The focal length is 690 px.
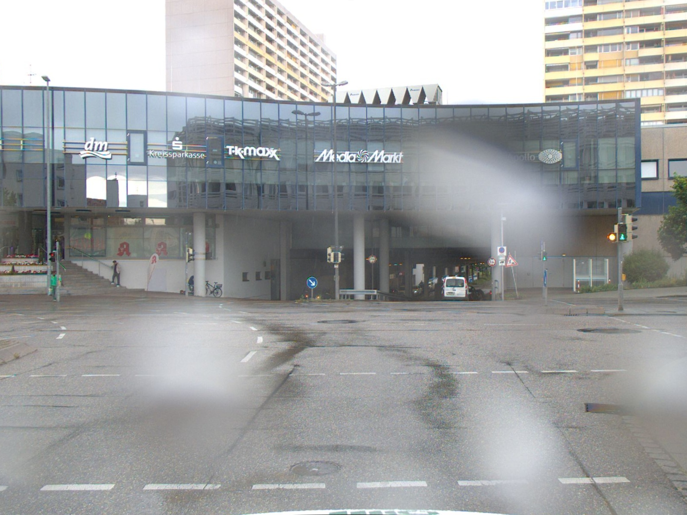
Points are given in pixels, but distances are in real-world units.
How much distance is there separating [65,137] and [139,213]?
765 cm

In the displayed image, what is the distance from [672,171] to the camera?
185 ft

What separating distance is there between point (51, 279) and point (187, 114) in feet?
41.4

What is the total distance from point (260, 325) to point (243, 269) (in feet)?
114

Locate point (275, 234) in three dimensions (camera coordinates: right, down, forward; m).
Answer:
(-5.80, -1.91, 58.96)

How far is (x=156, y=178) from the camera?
43378 mm

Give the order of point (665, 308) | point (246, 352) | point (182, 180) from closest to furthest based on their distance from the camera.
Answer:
point (246, 352), point (665, 308), point (182, 180)

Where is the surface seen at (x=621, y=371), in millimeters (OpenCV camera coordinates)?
(3755, 1467, 9357)

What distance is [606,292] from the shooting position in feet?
131

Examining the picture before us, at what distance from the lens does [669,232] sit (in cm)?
4648

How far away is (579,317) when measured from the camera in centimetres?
1989

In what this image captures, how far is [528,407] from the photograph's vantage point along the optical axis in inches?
283

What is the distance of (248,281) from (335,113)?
1679 centimetres

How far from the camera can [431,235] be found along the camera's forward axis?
57252 millimetres

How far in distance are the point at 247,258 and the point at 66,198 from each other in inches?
607

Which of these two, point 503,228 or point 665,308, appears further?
point 503,228

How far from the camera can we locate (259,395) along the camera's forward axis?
313 inches

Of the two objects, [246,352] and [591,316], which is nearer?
[246,352]

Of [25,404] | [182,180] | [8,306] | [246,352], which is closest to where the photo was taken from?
[25,404]

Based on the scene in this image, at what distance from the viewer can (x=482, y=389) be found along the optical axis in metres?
8.17

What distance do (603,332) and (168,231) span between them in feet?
125

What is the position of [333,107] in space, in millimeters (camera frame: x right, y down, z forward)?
(-656, -9672, 47020)

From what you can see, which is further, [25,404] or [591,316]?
[591,316]
